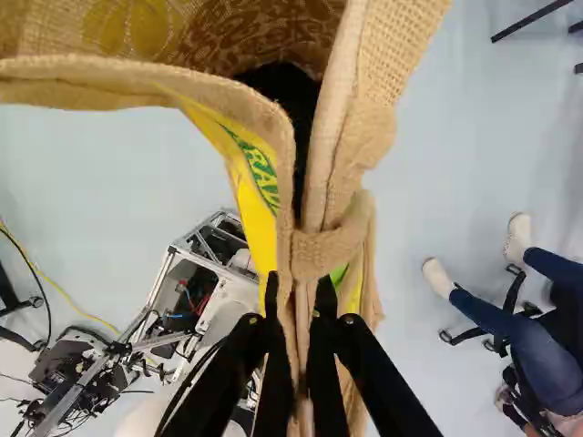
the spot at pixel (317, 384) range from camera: 0.09 metres
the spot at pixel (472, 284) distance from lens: 1.40 metres
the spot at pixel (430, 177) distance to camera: 1.17 metres
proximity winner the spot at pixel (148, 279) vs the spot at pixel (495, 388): The spot at pixel (148, 279)
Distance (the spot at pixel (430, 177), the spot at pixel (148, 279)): 1.72 metres
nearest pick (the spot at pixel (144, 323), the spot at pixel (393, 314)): The spot at pixel (144, 323)
